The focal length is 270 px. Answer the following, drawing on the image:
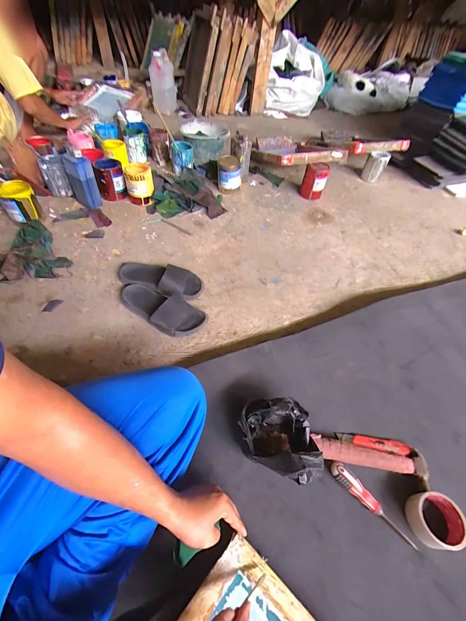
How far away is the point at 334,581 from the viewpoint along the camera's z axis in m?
0.469

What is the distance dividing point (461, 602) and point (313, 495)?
0.876 ft

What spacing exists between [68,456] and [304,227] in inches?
44.04

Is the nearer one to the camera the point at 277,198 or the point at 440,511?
the point at 440,511

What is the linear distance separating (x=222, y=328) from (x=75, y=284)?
1.585 ft

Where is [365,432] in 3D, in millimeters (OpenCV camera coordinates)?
(309, 284, 623)

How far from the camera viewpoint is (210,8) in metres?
1.260

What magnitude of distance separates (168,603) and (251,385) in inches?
15.81

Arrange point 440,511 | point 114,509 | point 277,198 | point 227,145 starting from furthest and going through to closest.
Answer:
point 227,145 > point 277,198 > point 440,511 > point 114,509

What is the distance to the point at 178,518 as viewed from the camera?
41.0 cm

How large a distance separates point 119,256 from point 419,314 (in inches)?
39.66

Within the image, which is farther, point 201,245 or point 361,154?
point 361,154

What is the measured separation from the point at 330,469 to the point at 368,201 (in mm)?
1205

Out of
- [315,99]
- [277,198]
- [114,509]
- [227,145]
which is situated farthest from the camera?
[315,99]

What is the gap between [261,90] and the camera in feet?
5.762

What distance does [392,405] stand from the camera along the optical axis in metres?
0.665

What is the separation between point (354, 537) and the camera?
508mm

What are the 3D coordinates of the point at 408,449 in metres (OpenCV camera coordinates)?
(0.383, 0.305, 0.586)

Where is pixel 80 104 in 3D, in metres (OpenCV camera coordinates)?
(-0.740, -0.996, 1.297)

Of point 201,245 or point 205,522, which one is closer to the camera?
point 205,522

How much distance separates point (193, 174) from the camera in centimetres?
132.3

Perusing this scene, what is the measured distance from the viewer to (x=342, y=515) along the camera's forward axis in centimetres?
52.7

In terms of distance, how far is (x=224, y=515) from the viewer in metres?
0.447
